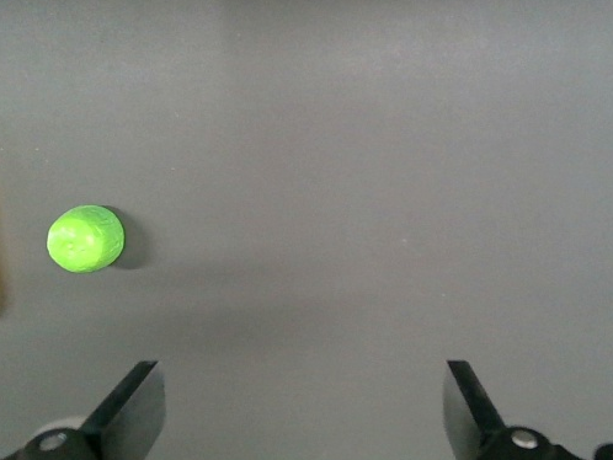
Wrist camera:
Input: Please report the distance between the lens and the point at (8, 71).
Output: Estimated at 559 mm.
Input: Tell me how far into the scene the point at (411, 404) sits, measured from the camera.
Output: Roughly 630 mm from the viewpoint.
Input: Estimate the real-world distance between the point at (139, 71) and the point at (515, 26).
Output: I'd say 434 mm.
